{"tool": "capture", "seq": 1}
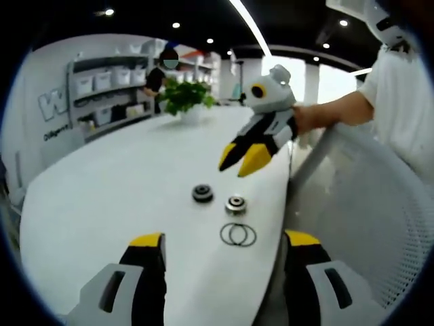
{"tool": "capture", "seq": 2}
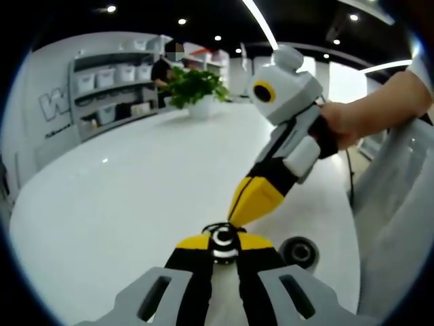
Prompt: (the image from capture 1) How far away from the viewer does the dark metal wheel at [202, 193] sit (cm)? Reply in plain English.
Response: 27.7 cm.

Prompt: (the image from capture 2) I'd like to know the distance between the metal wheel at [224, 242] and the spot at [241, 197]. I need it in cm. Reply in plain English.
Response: Straight line: 4.3 cm.

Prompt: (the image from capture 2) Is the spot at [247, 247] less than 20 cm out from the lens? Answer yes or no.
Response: Yes

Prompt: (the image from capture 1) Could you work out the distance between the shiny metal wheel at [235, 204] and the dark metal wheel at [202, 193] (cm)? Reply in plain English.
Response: roughly 7.0 cm

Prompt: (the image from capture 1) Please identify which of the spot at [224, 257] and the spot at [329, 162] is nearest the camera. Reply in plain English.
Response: The spot at [224, 257] is nearer the lens.

